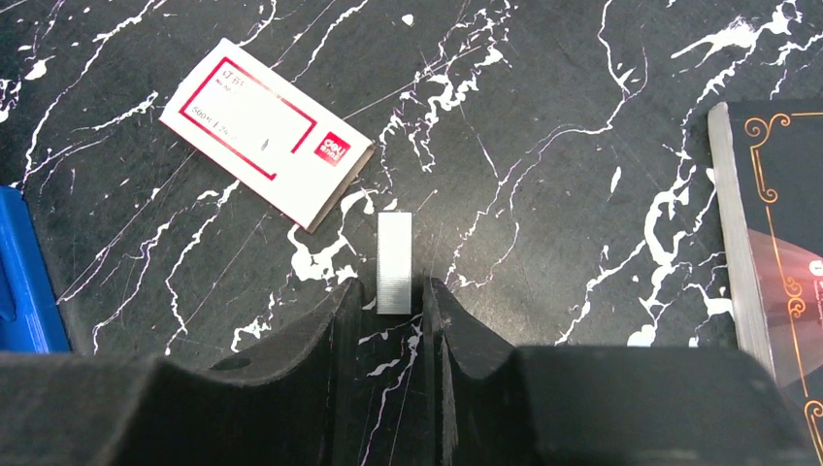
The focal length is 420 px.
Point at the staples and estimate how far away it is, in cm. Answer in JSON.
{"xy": [394, 262], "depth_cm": 15.2}
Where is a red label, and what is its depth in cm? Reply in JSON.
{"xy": [267, 131], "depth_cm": 14.9}
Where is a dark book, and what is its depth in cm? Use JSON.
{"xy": [777, 244], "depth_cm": 14.6}
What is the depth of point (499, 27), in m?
0.166
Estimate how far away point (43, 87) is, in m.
0.162
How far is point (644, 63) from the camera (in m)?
0.165
